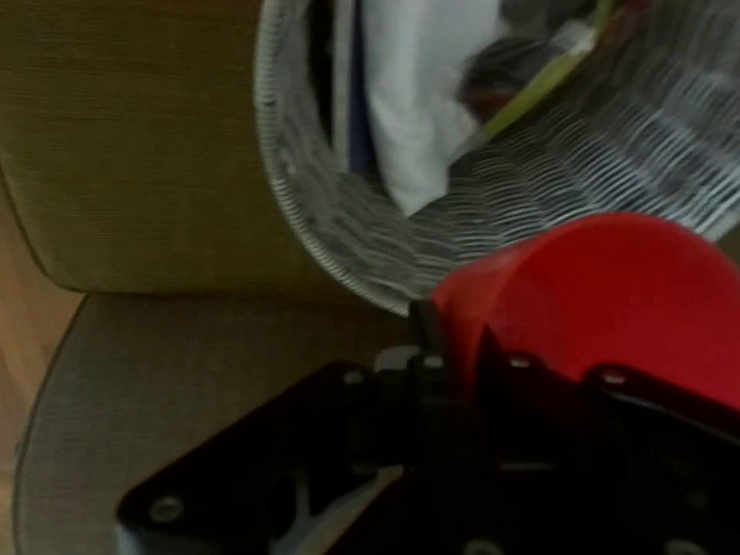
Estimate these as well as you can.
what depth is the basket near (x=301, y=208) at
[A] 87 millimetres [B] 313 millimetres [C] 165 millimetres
B
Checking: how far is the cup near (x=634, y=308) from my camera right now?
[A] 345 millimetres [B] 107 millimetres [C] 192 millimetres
C
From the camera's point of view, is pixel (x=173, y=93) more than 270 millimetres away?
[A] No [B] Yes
B
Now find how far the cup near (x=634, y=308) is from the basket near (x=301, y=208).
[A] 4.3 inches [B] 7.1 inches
B
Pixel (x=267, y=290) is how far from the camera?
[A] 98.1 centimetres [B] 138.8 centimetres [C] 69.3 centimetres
C
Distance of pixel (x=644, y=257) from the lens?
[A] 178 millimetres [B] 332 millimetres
A
